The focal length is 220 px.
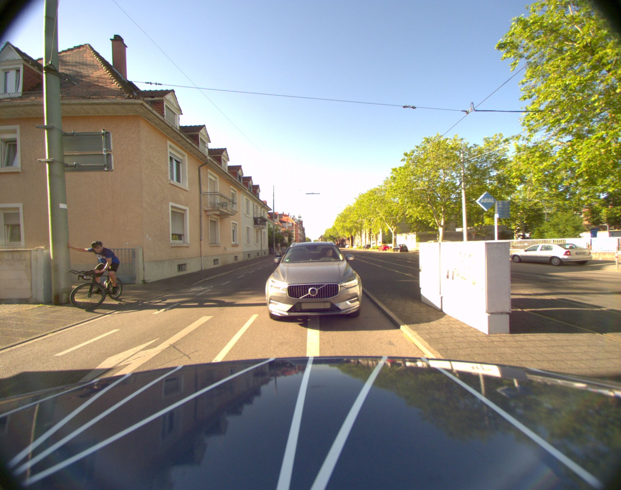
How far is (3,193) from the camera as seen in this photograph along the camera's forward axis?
922 cm

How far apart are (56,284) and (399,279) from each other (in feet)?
36.5

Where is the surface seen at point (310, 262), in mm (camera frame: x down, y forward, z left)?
(495, 7201, 50)

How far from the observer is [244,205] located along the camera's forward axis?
2294 cm

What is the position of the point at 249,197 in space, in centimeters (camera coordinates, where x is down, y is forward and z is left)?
(-575, 2501, 709)

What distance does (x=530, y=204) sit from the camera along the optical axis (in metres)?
39.9

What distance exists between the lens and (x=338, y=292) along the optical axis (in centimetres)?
383

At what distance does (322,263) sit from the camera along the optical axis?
6172mm

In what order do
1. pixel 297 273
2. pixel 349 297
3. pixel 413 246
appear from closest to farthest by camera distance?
pixel 349 297 < pixel 297 273 < pixel 413 246

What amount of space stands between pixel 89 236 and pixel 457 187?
3802 centimetres

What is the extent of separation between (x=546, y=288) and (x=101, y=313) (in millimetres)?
13113

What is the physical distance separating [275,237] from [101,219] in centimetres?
3144

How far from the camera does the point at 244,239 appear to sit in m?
22.8

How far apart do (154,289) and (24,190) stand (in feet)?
23.0

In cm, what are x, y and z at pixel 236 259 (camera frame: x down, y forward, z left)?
(112, 2075, 721)

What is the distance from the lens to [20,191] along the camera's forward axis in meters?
9.19

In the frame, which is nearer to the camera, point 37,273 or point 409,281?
point 37,273

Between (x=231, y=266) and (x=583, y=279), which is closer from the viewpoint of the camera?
(x=583, y=279)

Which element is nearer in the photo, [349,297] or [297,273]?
[349,297]

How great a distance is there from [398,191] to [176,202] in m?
24.0

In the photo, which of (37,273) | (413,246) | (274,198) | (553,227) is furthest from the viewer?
(413,246)

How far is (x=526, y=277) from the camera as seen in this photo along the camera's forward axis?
9.02 meters

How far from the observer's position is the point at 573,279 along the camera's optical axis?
8515mm
